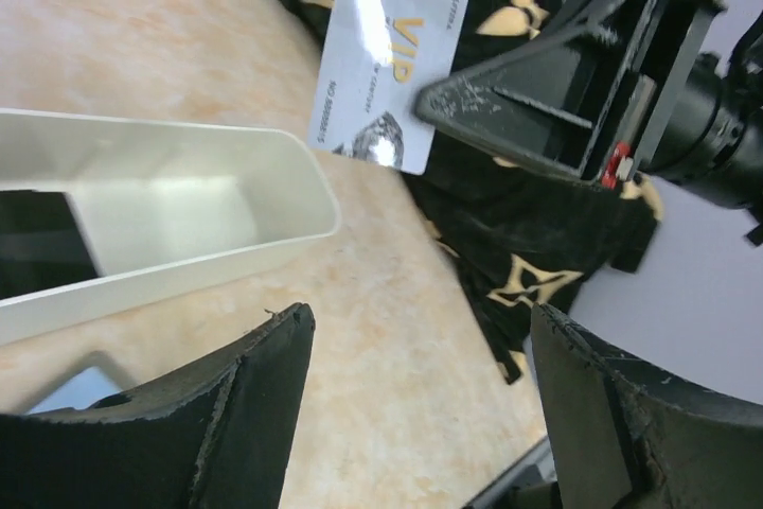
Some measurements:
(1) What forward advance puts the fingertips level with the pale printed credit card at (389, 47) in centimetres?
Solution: 10.2 cm
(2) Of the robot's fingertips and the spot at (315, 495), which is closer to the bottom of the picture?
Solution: the spot at (315, 495)
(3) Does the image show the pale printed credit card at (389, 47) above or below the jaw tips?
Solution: above
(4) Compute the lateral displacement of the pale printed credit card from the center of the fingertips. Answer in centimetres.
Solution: 1.3 cm left
